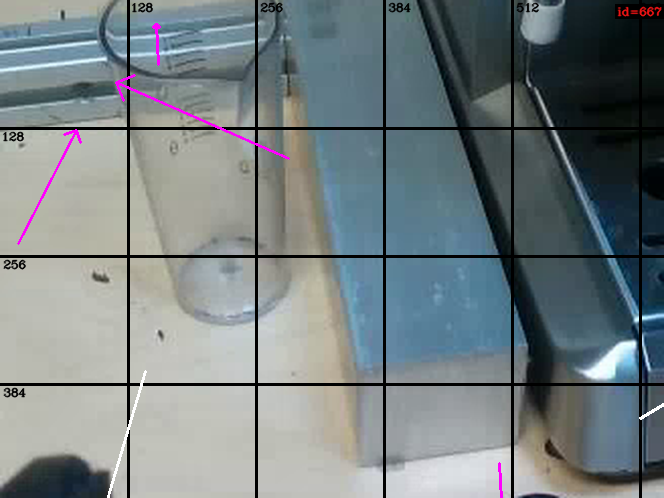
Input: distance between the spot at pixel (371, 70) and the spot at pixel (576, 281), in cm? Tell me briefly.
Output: Around 12.0 centimetres.
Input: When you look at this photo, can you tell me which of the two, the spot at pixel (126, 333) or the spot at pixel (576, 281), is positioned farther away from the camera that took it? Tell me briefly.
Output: The spot at pixel (126, 333), I'd say.
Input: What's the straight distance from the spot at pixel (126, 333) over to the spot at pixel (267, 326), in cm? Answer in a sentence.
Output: That's roughly 4.8 centimetres.
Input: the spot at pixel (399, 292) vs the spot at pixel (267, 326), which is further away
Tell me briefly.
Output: the spot at pixel (267, 326)
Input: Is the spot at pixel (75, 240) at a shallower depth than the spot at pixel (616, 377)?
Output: No.
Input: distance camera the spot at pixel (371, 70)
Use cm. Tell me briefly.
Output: Roughly 43.6 centimetres.
